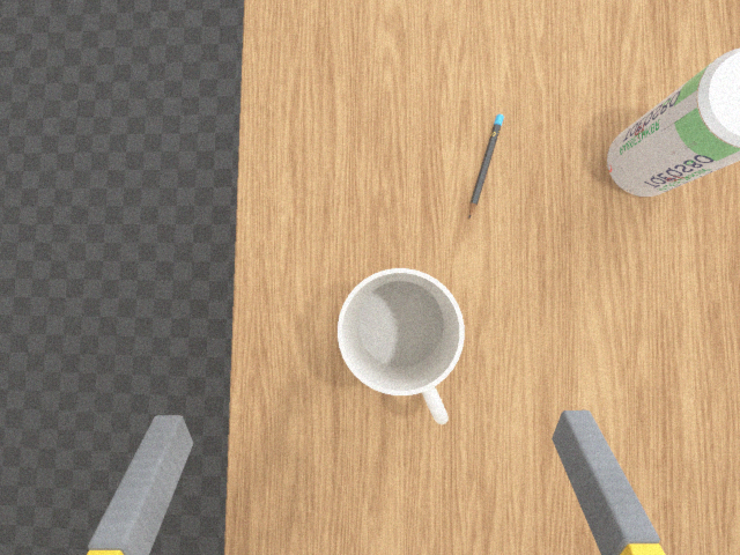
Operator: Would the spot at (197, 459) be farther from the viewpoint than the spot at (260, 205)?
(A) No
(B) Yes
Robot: (B)
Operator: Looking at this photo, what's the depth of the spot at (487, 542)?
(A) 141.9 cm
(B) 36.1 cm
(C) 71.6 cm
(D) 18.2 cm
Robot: (B)
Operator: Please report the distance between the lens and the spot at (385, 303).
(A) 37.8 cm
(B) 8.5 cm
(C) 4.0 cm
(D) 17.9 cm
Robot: (A)
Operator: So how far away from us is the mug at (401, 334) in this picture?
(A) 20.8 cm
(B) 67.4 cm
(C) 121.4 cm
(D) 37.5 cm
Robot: (D)
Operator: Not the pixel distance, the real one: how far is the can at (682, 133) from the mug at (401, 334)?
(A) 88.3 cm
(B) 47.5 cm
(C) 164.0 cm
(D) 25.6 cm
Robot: (D)
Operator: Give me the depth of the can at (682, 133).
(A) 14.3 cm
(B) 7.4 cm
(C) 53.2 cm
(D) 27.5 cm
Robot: (D)
